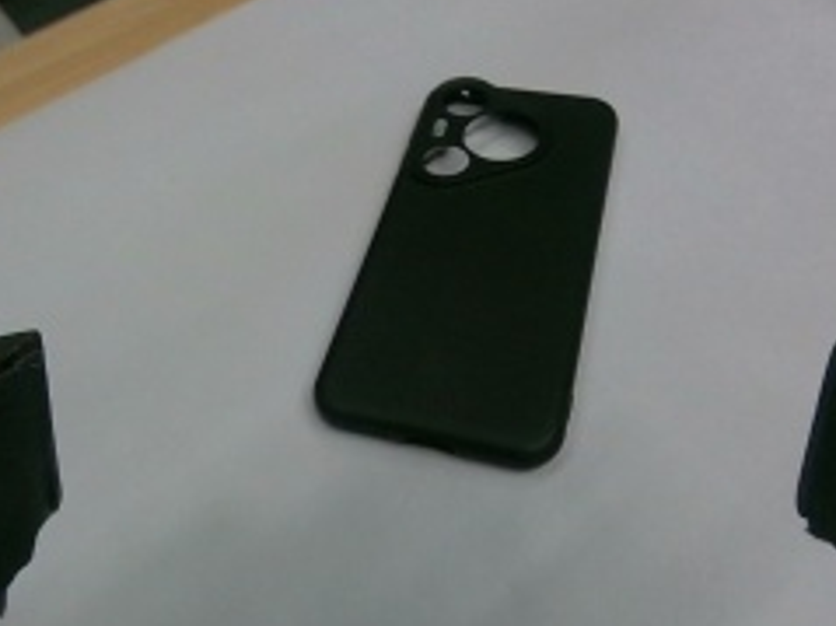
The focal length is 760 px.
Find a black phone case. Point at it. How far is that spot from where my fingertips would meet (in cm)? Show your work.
Where the fingertips would meet: pixel (421, 386), depth ≈ 11.4 cm
Black phone case: pixel (473, 267), depth ≈ 26.0 cm
Ahead = object depth - fingertip depth = 26.0 - 11.4 = 14.6 cm
Right of the fingertips ≈ 3.0 cm
Down from the fingertips ≈ -3.1 cm
Straight-line distance = √(ahead² + right² + down²) = √(14.6² + 3.0² + (-3.1)²) = 15.2 cm
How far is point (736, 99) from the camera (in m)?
0.31
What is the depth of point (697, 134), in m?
0.30
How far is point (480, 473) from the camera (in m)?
0.23
